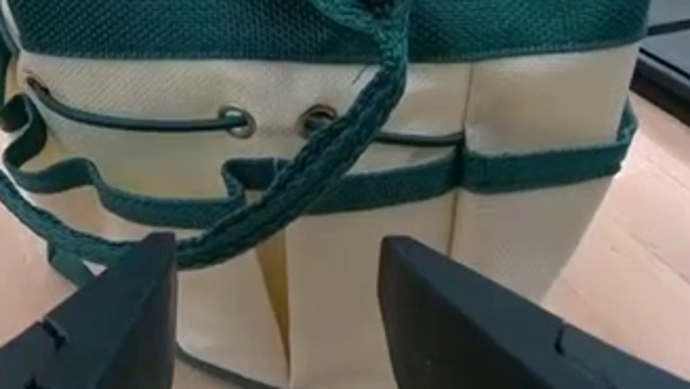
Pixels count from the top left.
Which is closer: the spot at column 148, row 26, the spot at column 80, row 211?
The spot at column 148, row 26.
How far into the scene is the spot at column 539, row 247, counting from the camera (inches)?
7.6 inches.
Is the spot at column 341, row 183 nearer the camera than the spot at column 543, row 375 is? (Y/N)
N.
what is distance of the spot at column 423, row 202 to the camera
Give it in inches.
6.9 inches.
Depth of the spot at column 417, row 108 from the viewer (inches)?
6.5 inches.
